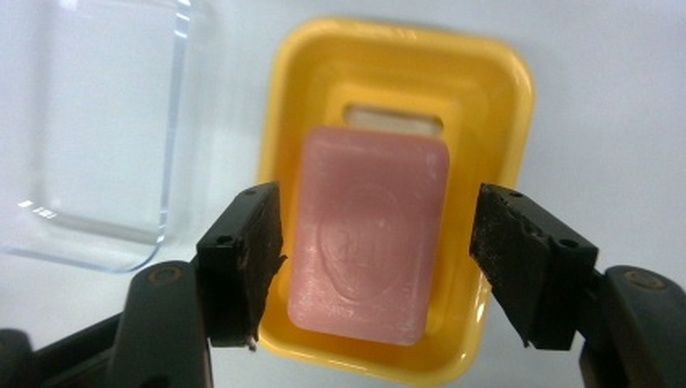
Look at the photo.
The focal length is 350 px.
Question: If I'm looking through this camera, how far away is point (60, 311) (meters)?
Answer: 0.191

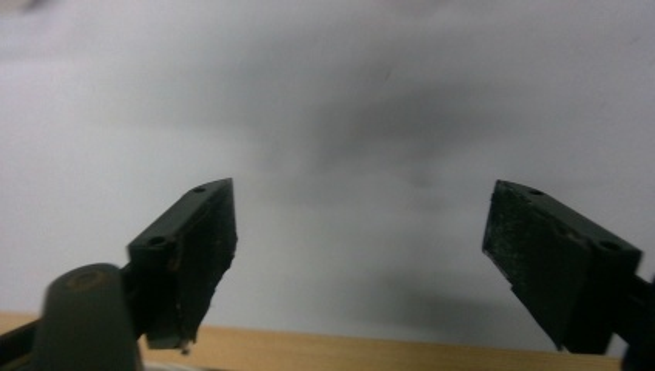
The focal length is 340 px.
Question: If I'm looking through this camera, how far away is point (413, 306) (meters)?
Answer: 0.149

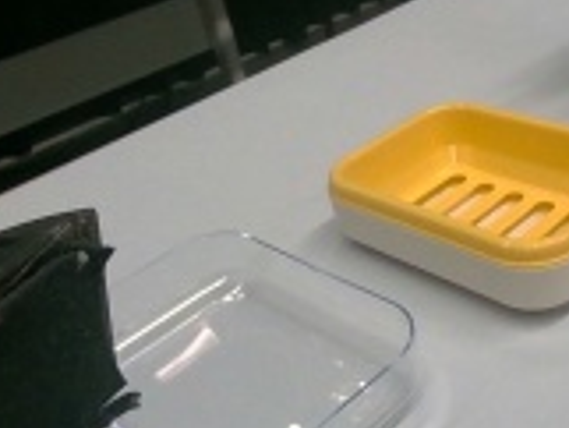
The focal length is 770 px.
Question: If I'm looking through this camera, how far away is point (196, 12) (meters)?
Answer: 2.150

